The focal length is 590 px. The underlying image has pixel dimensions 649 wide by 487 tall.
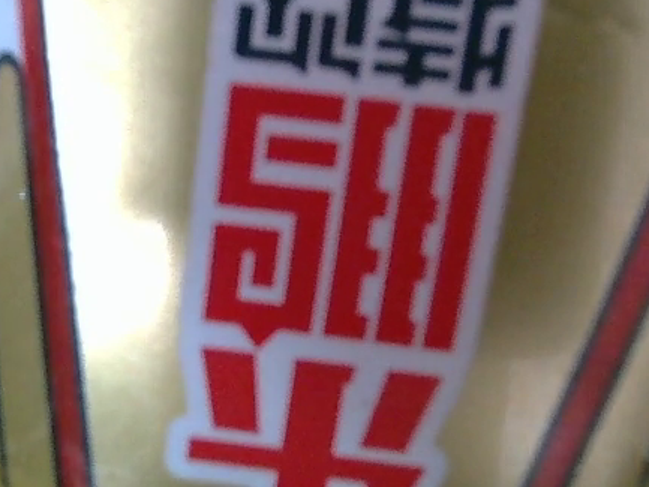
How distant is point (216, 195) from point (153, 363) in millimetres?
15

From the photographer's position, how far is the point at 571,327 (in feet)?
0.171

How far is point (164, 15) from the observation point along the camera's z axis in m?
0.047

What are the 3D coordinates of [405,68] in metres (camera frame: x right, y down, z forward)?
(0.007, -0.014, 0.049)

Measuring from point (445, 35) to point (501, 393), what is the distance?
0.100 feet

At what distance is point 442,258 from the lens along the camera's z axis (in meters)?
0.050

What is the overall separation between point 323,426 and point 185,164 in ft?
0.083

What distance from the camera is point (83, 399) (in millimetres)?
49

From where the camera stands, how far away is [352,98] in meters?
0.048

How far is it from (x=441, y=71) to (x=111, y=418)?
4.1 centimetres

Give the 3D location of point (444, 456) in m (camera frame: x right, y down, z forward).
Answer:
(0.010, 0.018, 0.051)

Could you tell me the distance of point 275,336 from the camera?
0.050 metres

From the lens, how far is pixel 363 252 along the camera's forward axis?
1.95 inches

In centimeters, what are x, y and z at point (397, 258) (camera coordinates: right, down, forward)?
(0.6, 0.1, 5.0)

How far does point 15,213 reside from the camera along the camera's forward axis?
4.8cm

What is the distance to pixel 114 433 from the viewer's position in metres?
0.049

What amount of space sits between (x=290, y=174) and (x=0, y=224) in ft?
0.084
